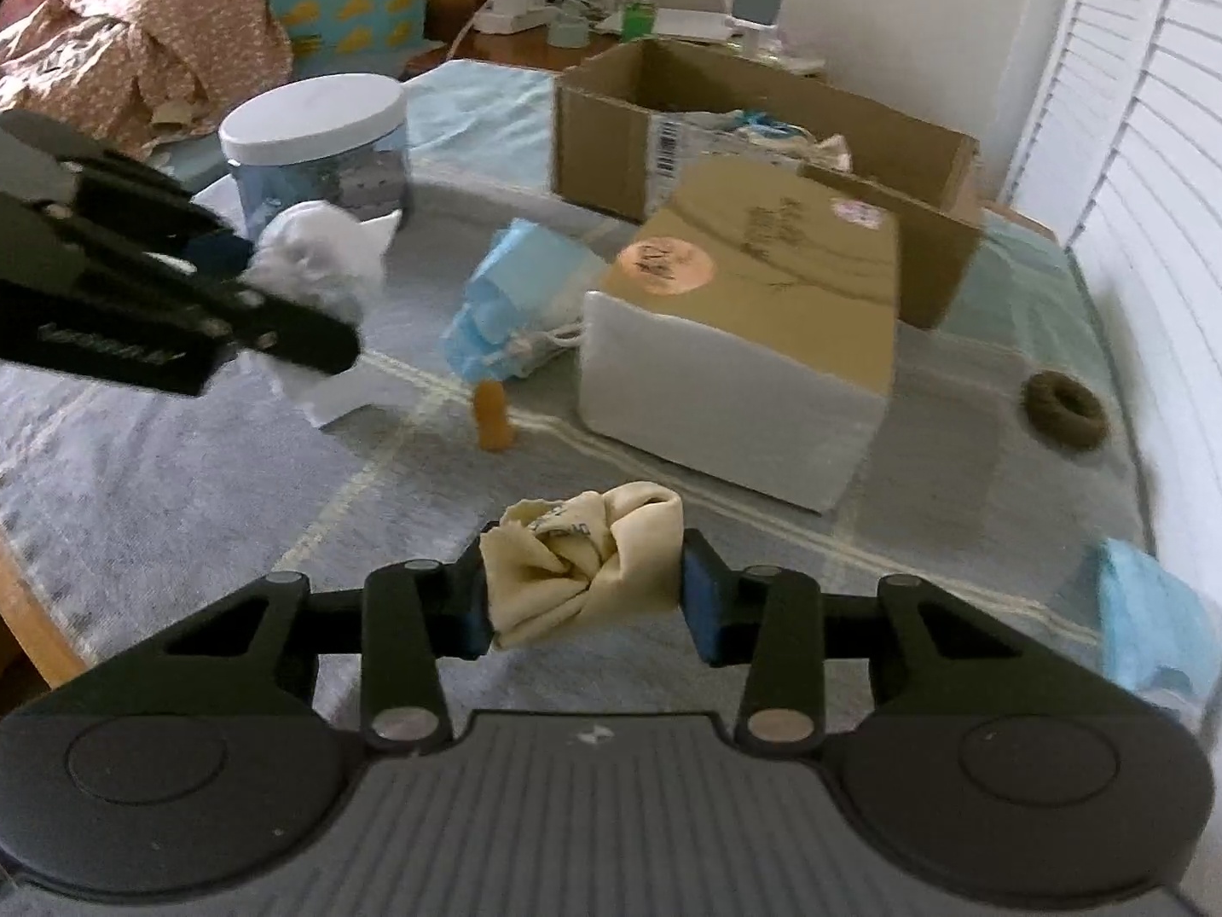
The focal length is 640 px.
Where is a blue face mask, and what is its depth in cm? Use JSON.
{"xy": [524, 298], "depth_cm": 22.1}
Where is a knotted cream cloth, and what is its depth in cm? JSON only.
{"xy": [590, 560], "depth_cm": 12.6}
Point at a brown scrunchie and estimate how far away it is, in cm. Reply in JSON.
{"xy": [1064, 410], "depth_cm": 21.6}
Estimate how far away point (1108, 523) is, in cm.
19.9
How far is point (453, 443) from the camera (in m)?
0.217
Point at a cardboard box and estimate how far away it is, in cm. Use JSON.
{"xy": [742, 329], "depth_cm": 17.7}
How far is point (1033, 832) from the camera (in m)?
0.034
